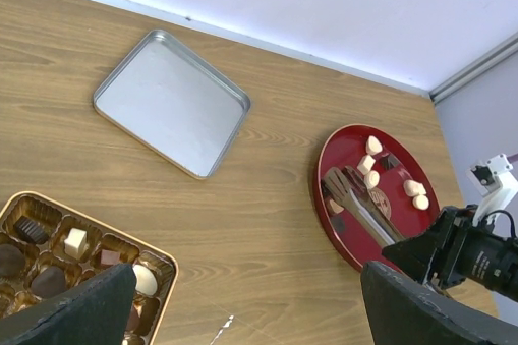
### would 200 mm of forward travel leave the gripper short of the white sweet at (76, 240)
No

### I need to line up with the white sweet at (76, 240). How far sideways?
Left by 178 mm

